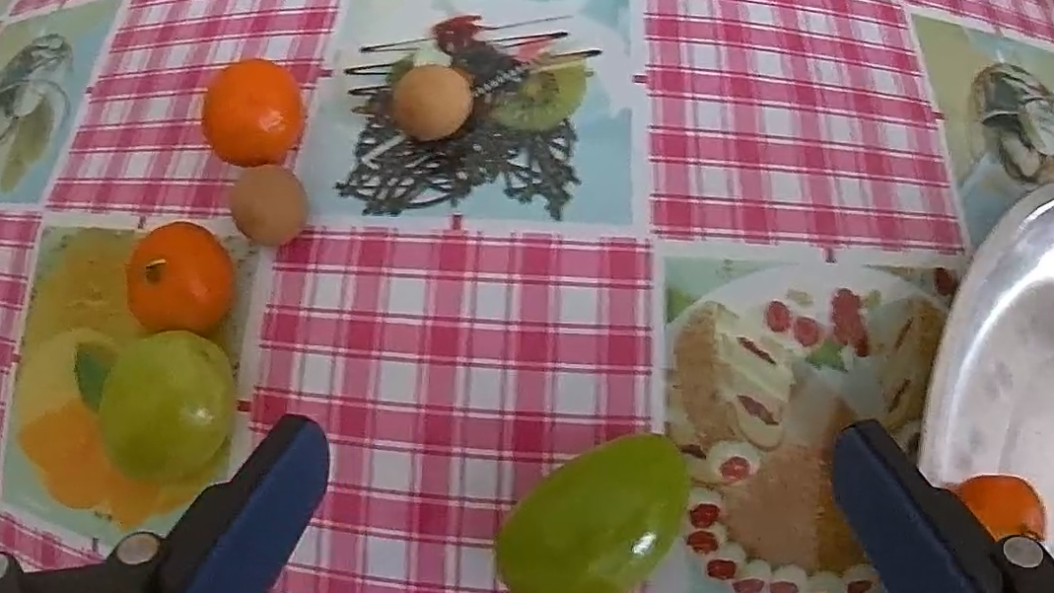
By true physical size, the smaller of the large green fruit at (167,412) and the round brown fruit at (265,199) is the round brown fruit.
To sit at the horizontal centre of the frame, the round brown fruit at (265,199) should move right.
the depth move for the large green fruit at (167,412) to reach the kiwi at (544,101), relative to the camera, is farther
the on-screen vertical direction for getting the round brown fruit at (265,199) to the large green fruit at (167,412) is down
